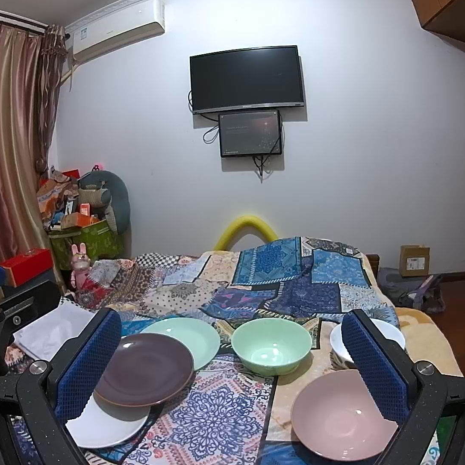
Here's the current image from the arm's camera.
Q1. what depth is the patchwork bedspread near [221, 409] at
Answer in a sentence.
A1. The camera is 13.7in from the patchwork bedspread.

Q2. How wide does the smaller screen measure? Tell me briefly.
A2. 15.1in or so.

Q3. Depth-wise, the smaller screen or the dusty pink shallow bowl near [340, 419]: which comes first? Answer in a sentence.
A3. The dusty pink shallow bowl is closest.

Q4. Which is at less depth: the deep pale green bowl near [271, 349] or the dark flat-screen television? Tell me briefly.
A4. Closer: the deep pale green bowl

